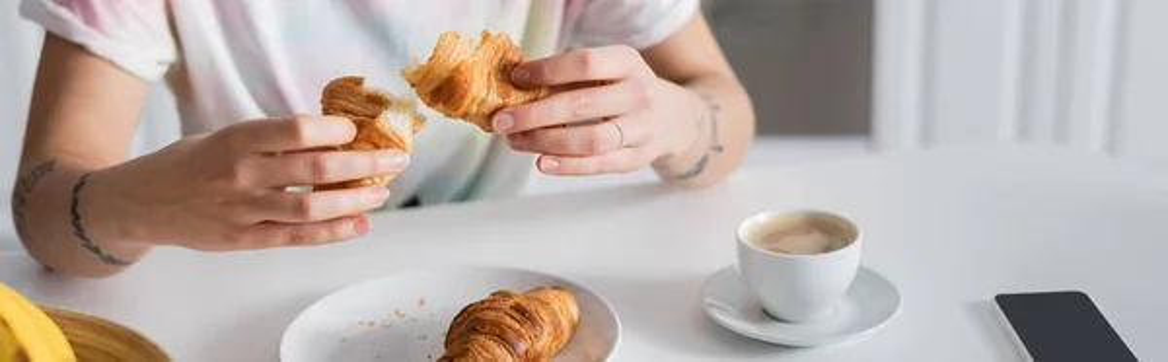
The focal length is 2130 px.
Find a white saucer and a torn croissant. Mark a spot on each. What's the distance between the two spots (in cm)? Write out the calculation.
White saucer: pixel (836, 329), depth ≈ 150.5 cm
Torn croissant: pixel (470, 78), depth ≈ 147.4 cm
Gap across the image ≈ 31.2 cm
Depth gap = 150.5 − 147.4 = 3.1 cm
Straight-line distance = √(gap across the image² + depth gap²) = √(31.2² + 3.1²) = 31.4 cm
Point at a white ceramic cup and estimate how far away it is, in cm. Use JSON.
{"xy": [799, 269], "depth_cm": 149.0}
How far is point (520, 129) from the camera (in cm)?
151.1
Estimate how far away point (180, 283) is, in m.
1.644
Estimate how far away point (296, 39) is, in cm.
186.4
